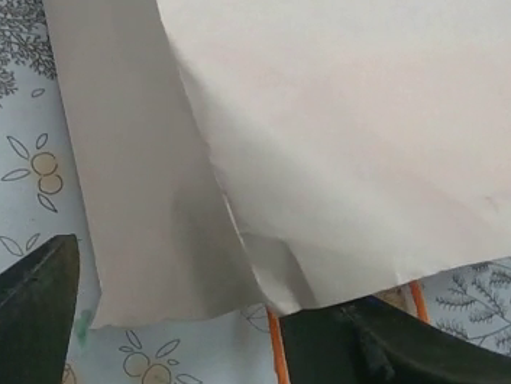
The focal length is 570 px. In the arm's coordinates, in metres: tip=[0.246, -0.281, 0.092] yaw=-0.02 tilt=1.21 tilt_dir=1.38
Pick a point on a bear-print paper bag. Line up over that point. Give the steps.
Bear-print paper bag: at (358, 55)
Going straight down, the gripper lands at: (176, 253)
Gap right in the image ≈ 0.016 m
Gap up in the image ≈ 0.033 m
Image right, in the arm's axes = (cos(yaw), sin(yaw)) = (cos(-0.02), sin(-0.02)) = (1.000, -0.020)
Image up, in the arm's axes = (-sin(yaw), cos(yaw)) = (0.020, 1.000)
Move = gap right × image right + gap up × image up = 0.016 × (1.000, -0.020) + 0.033 × (0.020, 1.000) = (0.017, 0.033) m
New position = tip + move = (0.246, -0.281) + (0.017, 0.033) = (0.263, -0.248) m
Length of the move = √(0.017² + 0.033²) = 0.037 m
Already lined up (within 0.02 m)? 0.037 ≥ 0.02, so no
